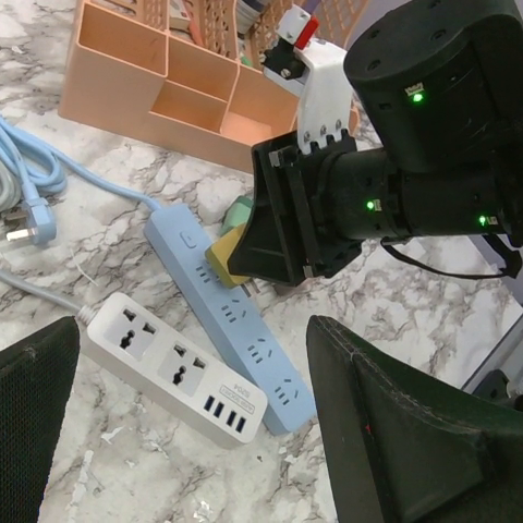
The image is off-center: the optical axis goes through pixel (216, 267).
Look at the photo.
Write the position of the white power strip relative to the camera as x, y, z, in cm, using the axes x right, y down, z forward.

[-5.7, 6.5, 36.5]

